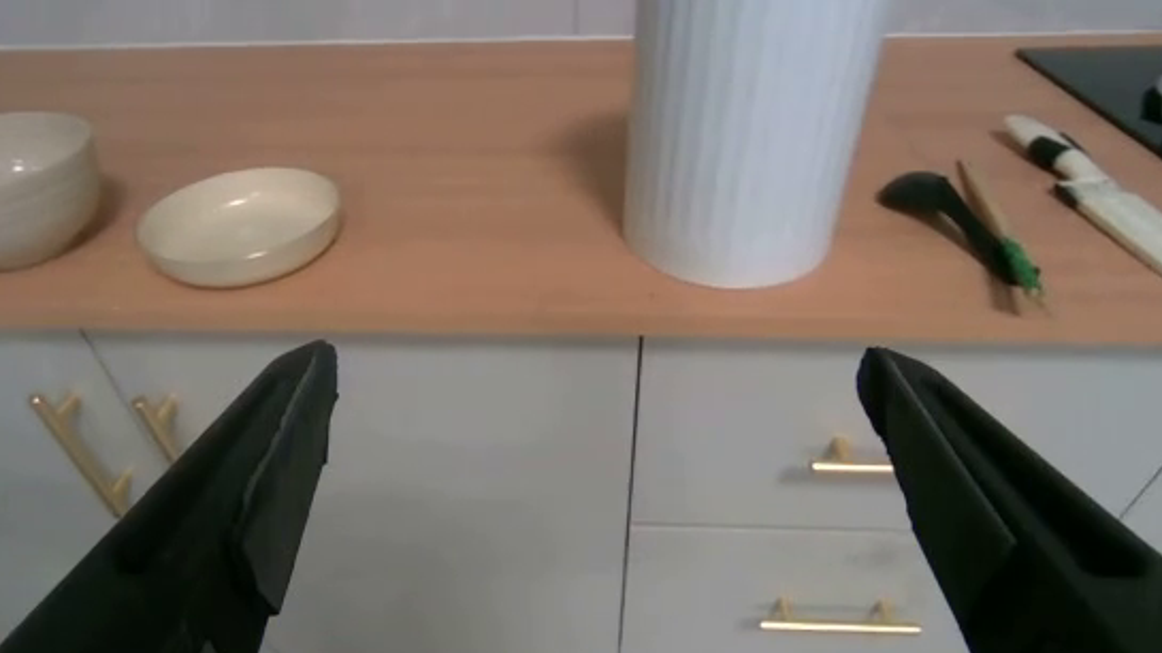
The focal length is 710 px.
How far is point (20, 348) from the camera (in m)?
0.508
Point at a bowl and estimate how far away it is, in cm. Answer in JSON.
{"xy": [239, 227], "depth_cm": 51.8}
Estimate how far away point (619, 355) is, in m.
0.491
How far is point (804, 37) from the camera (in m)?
0.371
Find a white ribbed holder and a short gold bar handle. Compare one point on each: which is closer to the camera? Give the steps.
White ribbed holder: at (755, 67), depth ~ 37.3 cm
Short gold bar handle: at (58, 417), depth ~ 54.9 cm
Depths: 37.3 < 54.9
Closer to the camera: white ribbed holder
